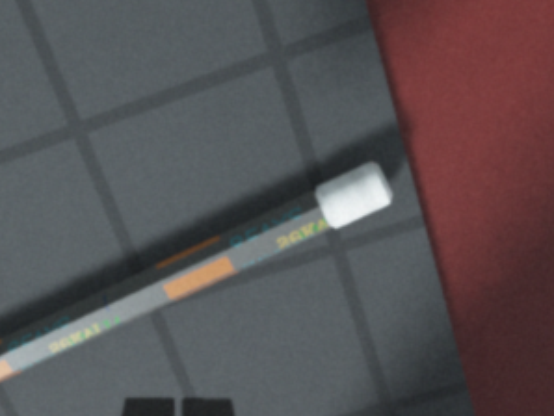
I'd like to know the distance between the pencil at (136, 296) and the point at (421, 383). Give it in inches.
2.7 inches
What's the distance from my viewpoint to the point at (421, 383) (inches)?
7.2 inches
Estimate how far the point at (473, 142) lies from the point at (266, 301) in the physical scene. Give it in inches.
2.1 inches
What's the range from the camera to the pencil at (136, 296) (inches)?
6.3 inches
